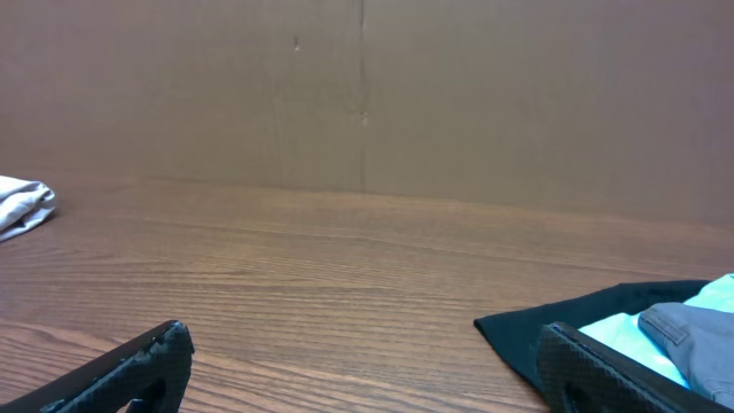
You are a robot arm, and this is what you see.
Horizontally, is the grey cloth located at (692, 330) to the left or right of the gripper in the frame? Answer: right
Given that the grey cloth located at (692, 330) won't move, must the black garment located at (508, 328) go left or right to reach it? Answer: right
